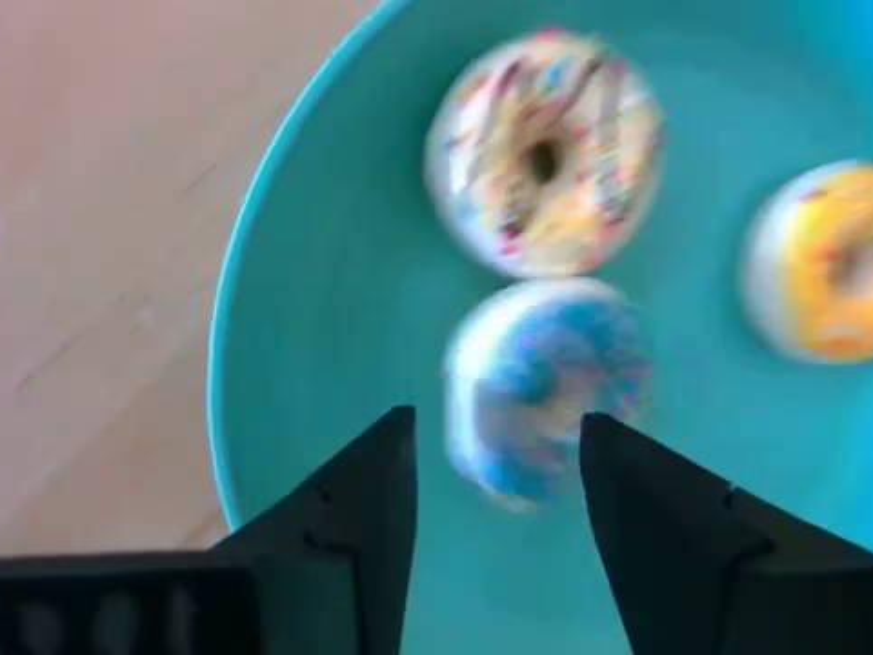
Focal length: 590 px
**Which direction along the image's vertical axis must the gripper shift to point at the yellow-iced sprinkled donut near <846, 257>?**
up

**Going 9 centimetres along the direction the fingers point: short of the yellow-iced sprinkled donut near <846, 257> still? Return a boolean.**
false

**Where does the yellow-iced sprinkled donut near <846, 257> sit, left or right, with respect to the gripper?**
right

